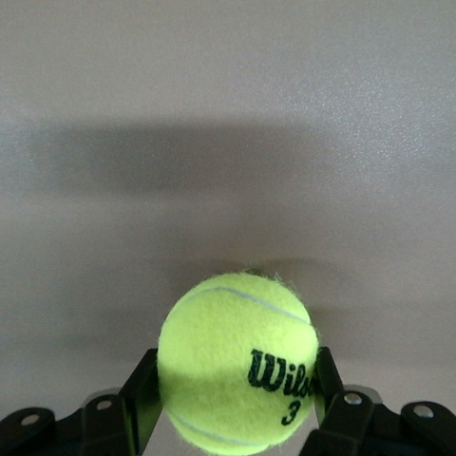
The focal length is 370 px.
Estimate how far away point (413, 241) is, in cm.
17.1
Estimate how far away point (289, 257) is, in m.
0.17
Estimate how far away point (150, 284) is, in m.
0.18
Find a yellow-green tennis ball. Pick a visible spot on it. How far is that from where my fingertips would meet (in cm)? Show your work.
Where the fingertips would meet: pixel (238, 363), depth ≈ 16.4 cm
Yellow-green tennis ball: pixel (237, 339), depth ≈ 12.5 cm
Ahead = object depth - fingertip depth = 12.5 - 16.4 = -3.9 cm
Right of the fingertips ≈ 0.3 cm
Down from the fingertips ≈ -2.2 cm
Straight-line distance = sqrt(ahead^2 + right^2 + down^2) = sqrt((-3.9)^2 + 0.3^2 + (-2.2)^2) = 4.5 cm
